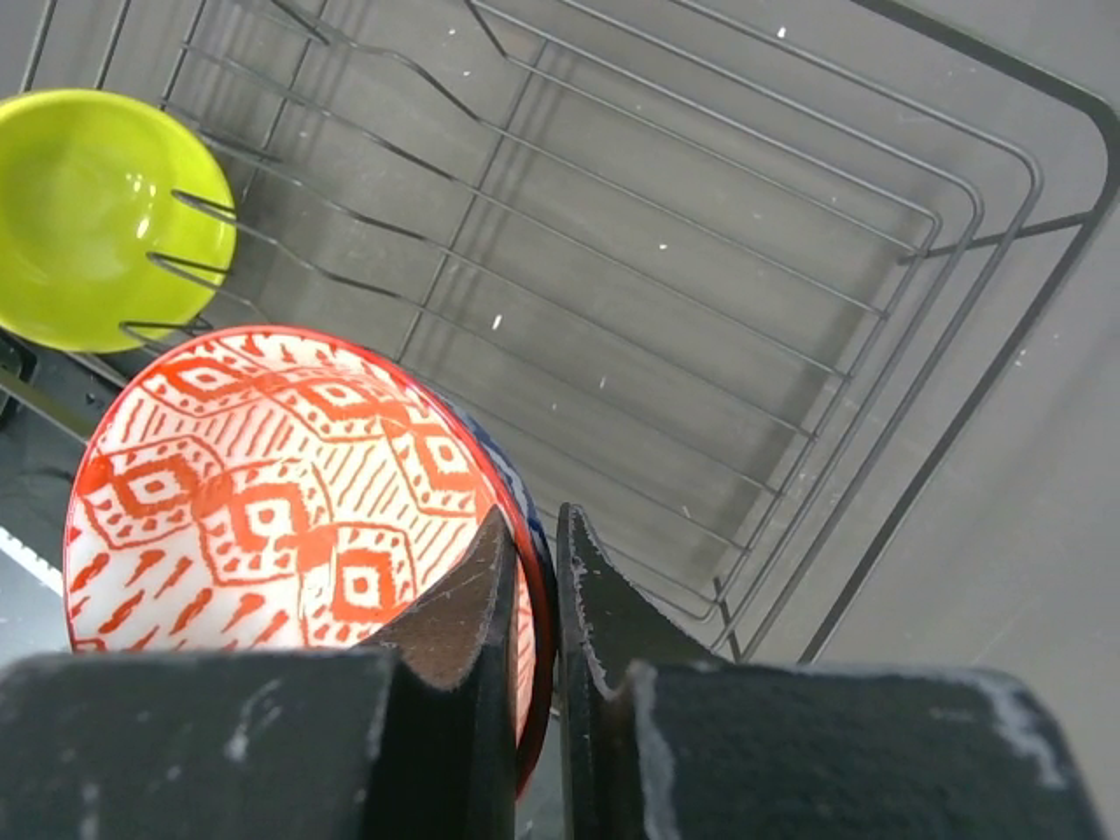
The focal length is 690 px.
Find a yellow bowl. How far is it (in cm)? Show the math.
Location: (95, 161)
Edges: (118, 95), (118, 350)
Span in the image = 350 - 95 = 255 px
Real span ≈ 11.0 cm
Distance from the camera = focal length · real span / span in the image = 690 · 11.0 / 255 = 29.8 cm
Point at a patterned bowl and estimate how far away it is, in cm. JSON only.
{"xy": [273, 489], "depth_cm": 17.3}
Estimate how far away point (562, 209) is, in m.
0.34
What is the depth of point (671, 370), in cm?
33.6
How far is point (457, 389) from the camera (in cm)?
35.7
